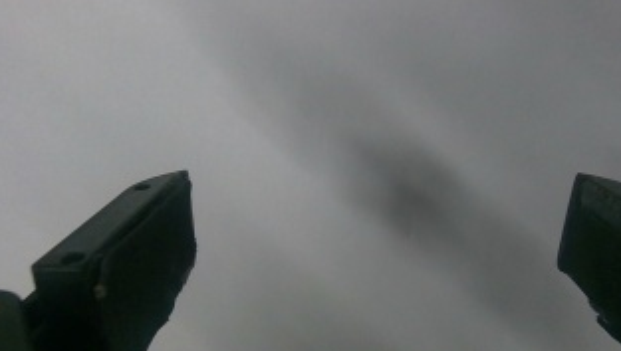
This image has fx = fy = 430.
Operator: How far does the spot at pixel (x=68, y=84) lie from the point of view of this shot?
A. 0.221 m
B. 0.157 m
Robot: B.
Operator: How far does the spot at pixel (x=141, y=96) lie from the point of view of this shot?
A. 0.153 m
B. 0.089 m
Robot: A.
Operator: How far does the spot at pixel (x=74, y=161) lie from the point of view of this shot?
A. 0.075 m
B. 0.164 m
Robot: B.
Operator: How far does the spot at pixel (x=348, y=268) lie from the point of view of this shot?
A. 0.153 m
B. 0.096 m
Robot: A.
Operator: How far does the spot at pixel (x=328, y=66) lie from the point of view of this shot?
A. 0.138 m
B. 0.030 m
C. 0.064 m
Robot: A.
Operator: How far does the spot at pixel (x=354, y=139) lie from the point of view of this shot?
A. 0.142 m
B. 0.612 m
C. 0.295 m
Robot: A.
